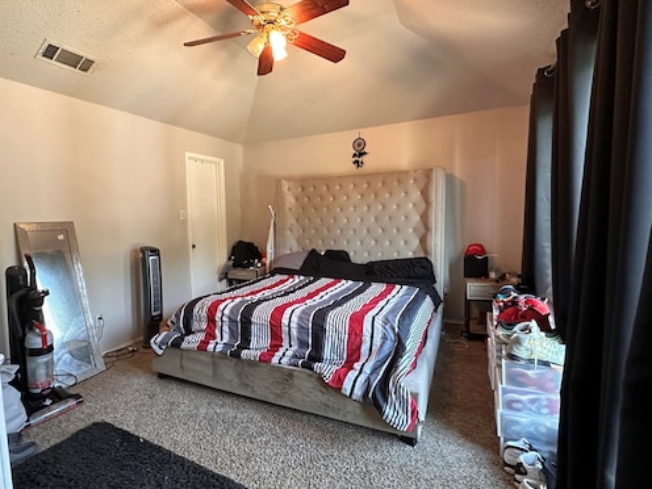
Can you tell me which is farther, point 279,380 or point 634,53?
point 279,380

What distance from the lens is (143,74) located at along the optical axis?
3.27 meters

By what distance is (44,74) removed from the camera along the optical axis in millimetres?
2757

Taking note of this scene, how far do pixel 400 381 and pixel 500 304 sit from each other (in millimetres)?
1236

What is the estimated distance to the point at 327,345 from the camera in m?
2.40

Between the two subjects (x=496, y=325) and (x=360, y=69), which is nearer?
(x=496, y=325)

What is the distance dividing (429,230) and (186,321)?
282 cm

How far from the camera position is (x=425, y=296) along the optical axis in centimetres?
333

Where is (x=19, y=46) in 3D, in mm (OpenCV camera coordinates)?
(-2263, -1456, 2451)

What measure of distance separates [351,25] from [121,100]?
2.31 metres

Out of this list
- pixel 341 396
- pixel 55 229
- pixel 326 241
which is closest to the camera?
pixel 341 396

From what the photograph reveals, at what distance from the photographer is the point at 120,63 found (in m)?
3.04

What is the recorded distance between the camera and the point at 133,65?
312cm

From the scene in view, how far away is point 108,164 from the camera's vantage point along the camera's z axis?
3453 mm

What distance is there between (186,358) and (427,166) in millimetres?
3437

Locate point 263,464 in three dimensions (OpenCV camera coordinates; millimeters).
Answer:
(-357, 1233, 1995)

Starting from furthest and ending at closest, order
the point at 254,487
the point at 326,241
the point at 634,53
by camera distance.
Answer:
the point at 326,241 > the point at 254,487 > the point at 634,53

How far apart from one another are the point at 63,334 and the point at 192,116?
271 cm

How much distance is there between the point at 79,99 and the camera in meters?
3.16

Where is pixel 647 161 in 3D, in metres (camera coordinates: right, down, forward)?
(0.97, -0.25, 1.20)

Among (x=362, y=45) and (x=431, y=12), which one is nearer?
(x=431, y=12)

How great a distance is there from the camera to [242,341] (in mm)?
2609

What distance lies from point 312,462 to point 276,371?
618 millimetres
